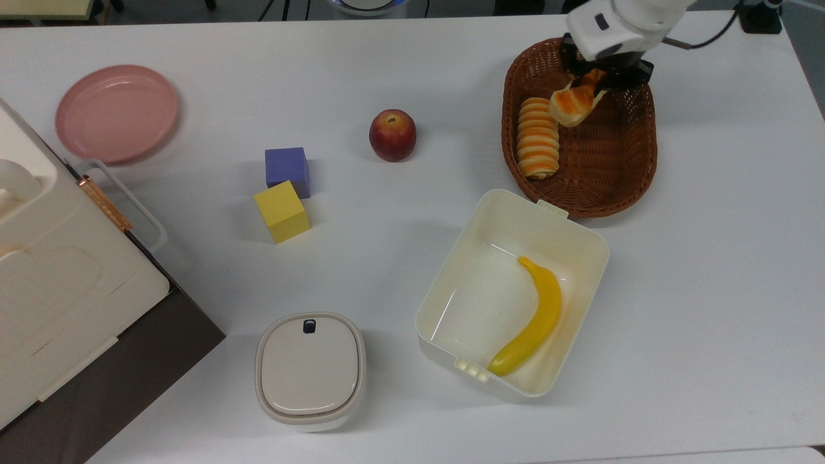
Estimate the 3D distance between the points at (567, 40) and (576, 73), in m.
0.060
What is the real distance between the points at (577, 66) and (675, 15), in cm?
20.5
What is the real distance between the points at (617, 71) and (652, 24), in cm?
15.3
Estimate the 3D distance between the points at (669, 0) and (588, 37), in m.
0.097
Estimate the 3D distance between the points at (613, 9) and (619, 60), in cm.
8.9
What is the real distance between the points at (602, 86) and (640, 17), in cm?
20.6
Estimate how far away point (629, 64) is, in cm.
75.9
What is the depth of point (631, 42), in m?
0.689
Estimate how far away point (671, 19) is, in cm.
65.8
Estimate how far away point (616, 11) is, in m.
0.676
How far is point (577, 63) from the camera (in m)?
0.853
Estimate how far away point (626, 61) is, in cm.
75.0
